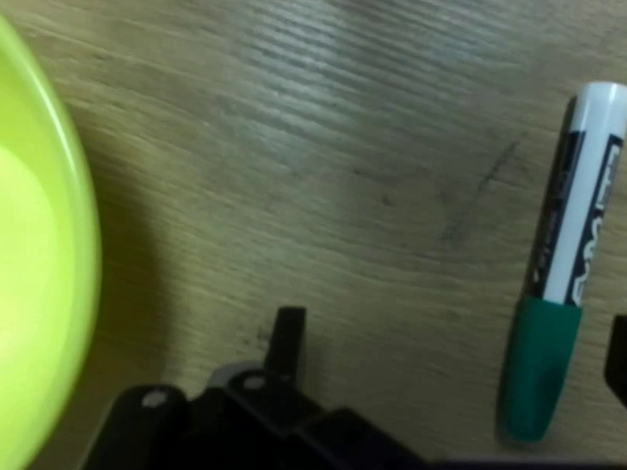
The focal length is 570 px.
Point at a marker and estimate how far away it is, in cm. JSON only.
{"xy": [601, 106], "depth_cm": 18.6}
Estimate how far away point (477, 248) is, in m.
0.207
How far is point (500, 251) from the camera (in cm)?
20.7
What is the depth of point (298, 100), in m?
0.204
